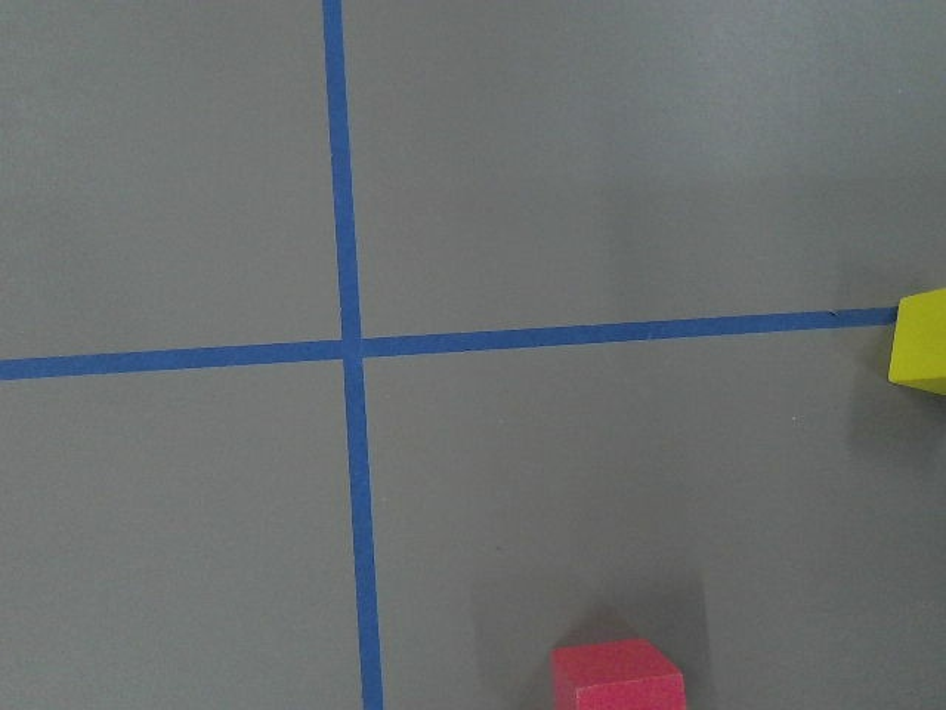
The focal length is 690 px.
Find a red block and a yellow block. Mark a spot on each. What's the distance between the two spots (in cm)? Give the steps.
Red block: pixel (620, 679), depth ≈ 30.8 cm
Yellow block: pixel (920, 340), depth ≈ 36.5 cm
Offset in the image plane ≈ 23.1 cm
Depth offset = 36.5 - 30.8 = 5.7 cm
Distance = √(offset in the image plane² + depth offset²) = √(23.1² + 5.7²) = 23.8 cm
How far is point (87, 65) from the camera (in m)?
0.35
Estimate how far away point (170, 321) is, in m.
0.34
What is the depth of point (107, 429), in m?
0.34
